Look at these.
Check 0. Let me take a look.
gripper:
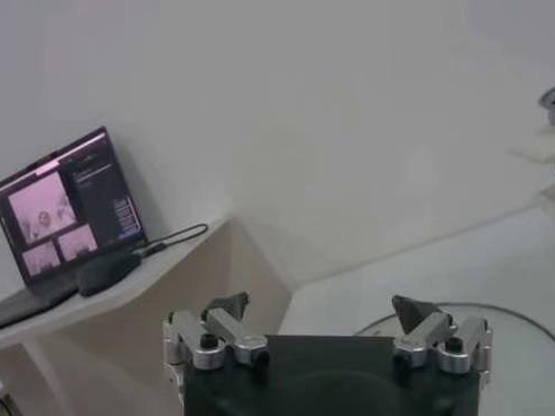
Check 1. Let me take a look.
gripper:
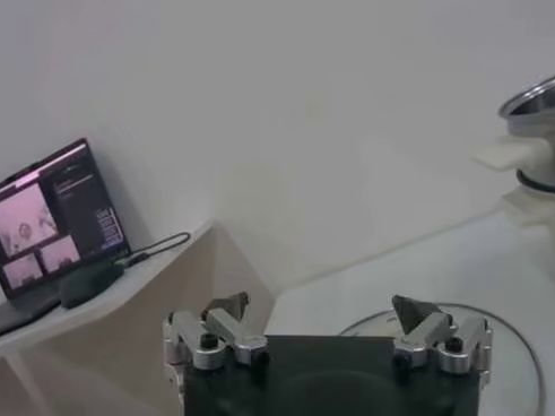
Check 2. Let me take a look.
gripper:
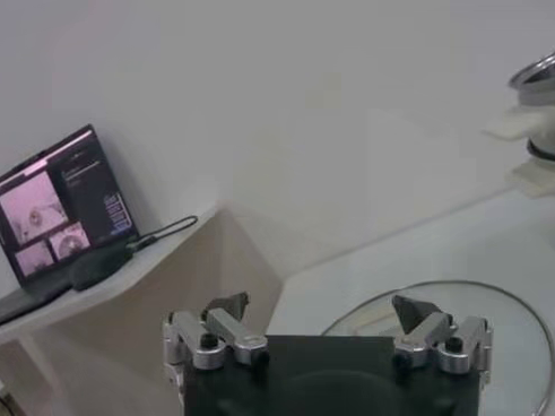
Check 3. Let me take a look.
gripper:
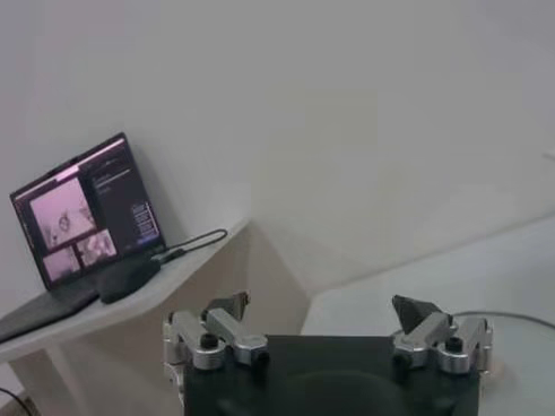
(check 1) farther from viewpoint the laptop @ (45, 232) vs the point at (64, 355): The point at (64, 355)
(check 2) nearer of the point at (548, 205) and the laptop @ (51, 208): The point at (548, 205)
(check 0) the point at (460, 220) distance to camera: 0.658 meters
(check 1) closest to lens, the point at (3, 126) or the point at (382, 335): The point at (382, 335)
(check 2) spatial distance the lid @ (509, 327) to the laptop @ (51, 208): 0.876 meters
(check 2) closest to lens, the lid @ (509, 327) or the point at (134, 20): The lid @ (509, 327)
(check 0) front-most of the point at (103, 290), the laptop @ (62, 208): The point at (103, 290)
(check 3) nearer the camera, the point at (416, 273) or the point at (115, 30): The point at (416, 273)
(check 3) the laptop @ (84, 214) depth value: 0.831 meters
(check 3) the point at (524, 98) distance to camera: 0.569 meters
